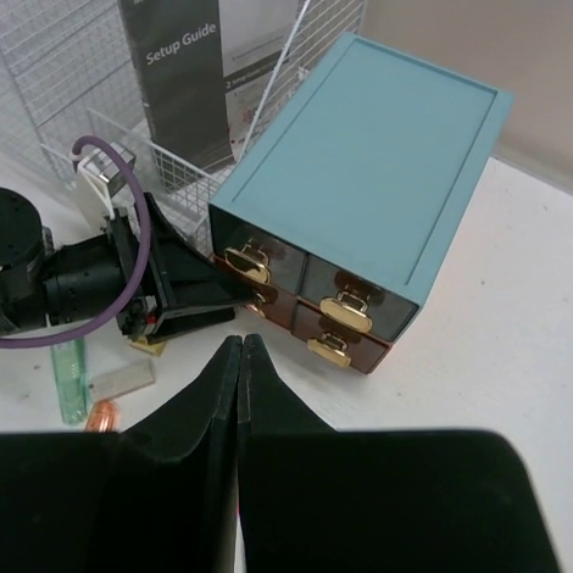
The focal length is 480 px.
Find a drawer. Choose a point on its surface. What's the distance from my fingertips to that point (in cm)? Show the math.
Where the fingertips would meet: pixel (245, 346), depth: about 14.9 cm
Drawer: pixel (341, 346), depth: about 40.0 cm
Forward = object depth - fingertip depth = 40.0 - 14.9 = 25.1 cm
Right of the fingertips: about 7.1 cm
Down from the fingertips: about 3.3 cm
Distance = sqrt(forward^2 + right^2 + down^2) = sqrt(25.1^2 + 7.1^2 + 3.3^2) = 26.3 cm
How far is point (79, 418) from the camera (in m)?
0.401
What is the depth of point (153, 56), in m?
0.383
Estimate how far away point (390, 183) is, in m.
0.356
